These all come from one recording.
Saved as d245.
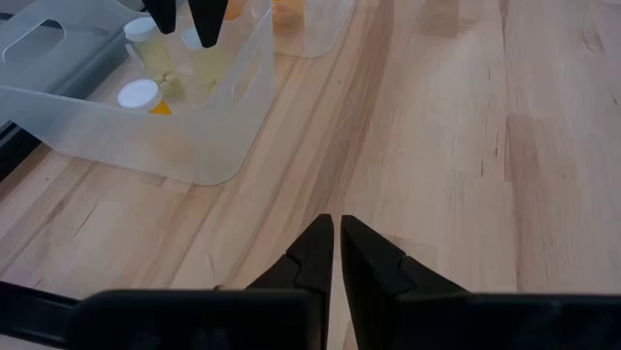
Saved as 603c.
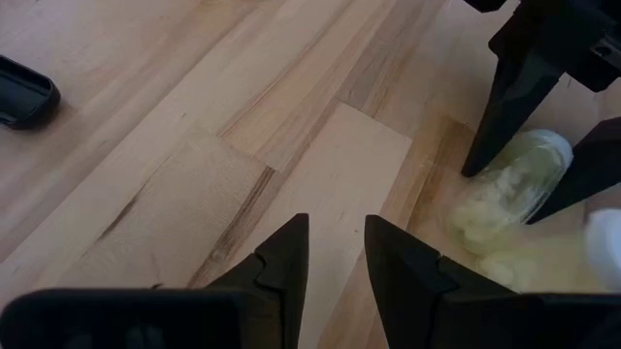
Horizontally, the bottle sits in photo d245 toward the left.
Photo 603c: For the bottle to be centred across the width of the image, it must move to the left.
